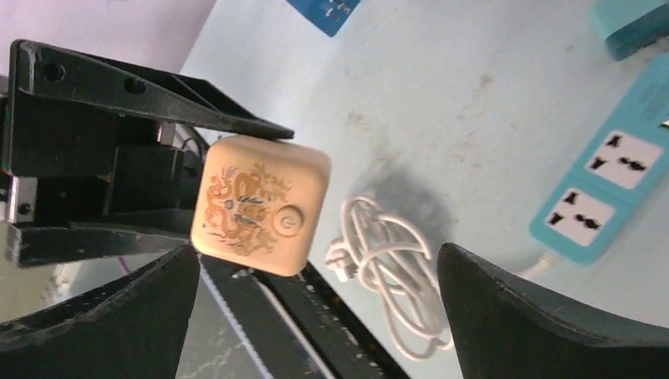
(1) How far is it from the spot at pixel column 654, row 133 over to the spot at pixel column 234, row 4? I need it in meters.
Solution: The actual distance between the spot at pixel column 654, row 133 and the spot at pixel column 234, row 4 is close to 0.596 m.
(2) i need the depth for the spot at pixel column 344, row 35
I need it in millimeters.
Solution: From the lens, the spot at pixel column 344, row 35 is about 508 mm away.
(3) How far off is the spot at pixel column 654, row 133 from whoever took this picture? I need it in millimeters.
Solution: From where the picture was taken, the spot at pixel column 654, row 133 is about 287 mm away.
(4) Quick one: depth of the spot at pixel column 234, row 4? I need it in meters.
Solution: The depth of the spot at pixel column 234, row 4 is 0.658 m.
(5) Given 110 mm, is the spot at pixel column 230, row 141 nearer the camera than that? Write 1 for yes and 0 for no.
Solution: 0
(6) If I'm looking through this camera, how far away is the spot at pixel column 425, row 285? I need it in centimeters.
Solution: The spot at pixel column 425, row 285 has a depth from the camera of 37.1 cm.
